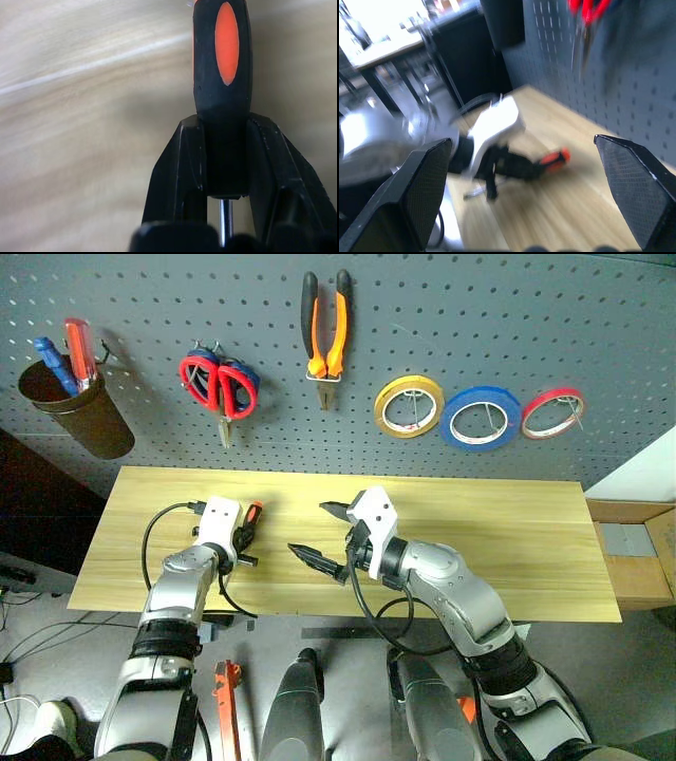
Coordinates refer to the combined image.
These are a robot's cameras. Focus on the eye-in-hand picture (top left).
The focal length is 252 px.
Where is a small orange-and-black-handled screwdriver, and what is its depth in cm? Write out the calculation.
Pixel: (221, 55)
Edge pixels: (197, 112), (249, 111)
Span in pixels = √((249 − 197)² + (112 − 111)²) = 52 px
Real span ≈ 1.8 cm
Depth = focal length × real span / span in pixels = 252 × 1.8 / 52 = 8.7 cm
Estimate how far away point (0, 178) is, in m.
0.128
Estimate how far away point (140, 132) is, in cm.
12.5
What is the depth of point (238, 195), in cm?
8.6
